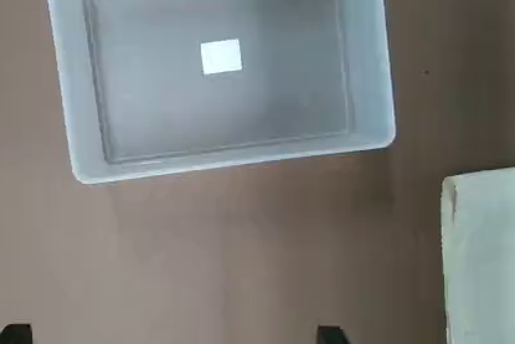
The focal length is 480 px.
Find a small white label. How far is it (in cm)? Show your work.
Location: (221, 57)
Opposite edges: (202, 59), (239, 54)
Span in the image = sqrt((239 - 202)^2 + (59 - 54)^2) = 37 px
Physical span: about 4.4 cm
Depth = focal length * physical span / span in the image = 480 * 4.4 / 37 = 57.1 cm
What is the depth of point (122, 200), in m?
0.58
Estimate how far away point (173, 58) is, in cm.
57.1
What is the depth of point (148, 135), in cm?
57.9
